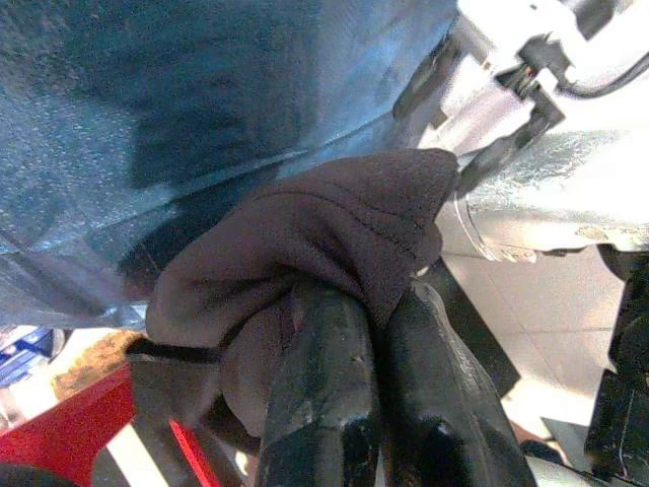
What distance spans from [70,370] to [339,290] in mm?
769

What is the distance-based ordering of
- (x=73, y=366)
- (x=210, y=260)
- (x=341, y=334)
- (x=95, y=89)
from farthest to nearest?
(x=73, y=366), (x=95, y=89), (x=210, y=260), (x=341, y=334)

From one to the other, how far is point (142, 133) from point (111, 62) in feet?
0.166

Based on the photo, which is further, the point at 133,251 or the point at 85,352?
the point at 85,352

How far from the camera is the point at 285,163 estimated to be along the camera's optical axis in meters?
0.339

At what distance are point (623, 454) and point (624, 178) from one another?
0.550ft

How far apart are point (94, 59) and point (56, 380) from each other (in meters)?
0.696

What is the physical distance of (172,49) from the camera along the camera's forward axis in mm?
186

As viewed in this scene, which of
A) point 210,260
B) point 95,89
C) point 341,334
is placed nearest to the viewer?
point 341,334

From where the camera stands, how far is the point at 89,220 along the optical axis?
26.4 centimetres

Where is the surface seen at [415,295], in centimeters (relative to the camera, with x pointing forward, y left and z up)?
(7.6, -1.6, -1.0)

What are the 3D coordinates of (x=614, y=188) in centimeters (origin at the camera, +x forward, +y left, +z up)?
(23.1, -16.1, 3.1)

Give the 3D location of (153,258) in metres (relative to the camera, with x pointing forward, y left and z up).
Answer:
(0.339, 0.143, -0.013)

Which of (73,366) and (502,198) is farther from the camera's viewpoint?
(73,366)

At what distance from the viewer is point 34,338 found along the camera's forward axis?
2.073 feet

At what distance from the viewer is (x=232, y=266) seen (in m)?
0.108

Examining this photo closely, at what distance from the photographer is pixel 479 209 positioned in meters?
0.311

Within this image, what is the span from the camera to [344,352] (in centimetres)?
6.3

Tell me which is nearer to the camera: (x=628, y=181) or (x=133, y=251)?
(x=628, y=181)

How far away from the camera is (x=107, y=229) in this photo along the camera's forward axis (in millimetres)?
282

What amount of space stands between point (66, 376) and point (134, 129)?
637 millimetres

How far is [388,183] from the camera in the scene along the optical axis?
0.272 ft

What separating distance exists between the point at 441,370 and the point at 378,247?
0.024 m
